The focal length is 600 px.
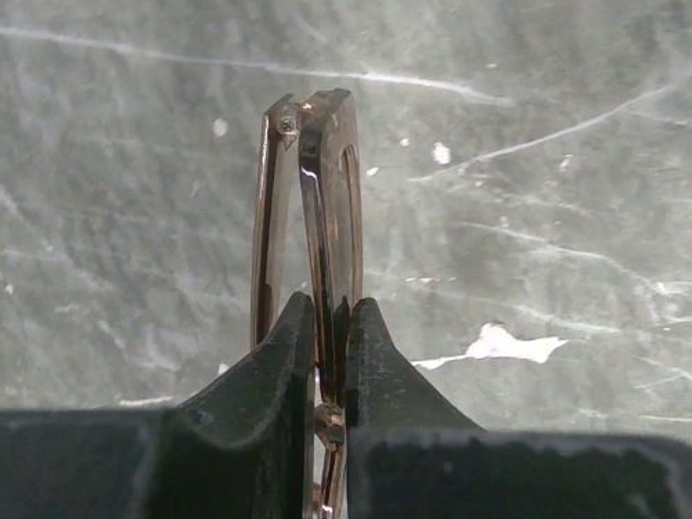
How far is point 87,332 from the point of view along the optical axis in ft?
0.985

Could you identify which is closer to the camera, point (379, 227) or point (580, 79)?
point (580, 79)

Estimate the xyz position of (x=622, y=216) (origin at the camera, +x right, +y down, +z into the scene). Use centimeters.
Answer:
(10.4, -1.6, 22.0)

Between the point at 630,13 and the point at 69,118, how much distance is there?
23.8 centimetres

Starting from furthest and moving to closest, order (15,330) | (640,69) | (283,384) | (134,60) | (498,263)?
(15,330)
(134,60)
(498,263)
(640,69)
(283,384)

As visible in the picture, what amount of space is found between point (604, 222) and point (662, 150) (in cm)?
3.3

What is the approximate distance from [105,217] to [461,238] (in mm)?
164

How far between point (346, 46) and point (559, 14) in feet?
0.264

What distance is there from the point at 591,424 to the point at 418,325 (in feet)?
0.265

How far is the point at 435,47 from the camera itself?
22.3 cm

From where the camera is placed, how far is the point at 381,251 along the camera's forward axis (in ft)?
0.816

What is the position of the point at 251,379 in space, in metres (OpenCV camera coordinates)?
(-0.014, 0.018, 0.091)

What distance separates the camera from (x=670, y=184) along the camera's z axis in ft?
0.698

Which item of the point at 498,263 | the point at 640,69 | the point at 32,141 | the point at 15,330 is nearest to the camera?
the point at 640,69

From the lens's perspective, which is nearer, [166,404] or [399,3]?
[399,3]

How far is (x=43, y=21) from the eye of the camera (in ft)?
0.870

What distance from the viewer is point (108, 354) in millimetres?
300

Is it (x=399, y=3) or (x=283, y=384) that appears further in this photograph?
(x=399, y=3)

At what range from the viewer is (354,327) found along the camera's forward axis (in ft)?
0.382

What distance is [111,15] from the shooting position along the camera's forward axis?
0.840ft

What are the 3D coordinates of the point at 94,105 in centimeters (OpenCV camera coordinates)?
(-11.3, -6.9, 26.9)

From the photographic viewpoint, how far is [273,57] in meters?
0.241

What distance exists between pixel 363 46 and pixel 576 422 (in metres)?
0.175
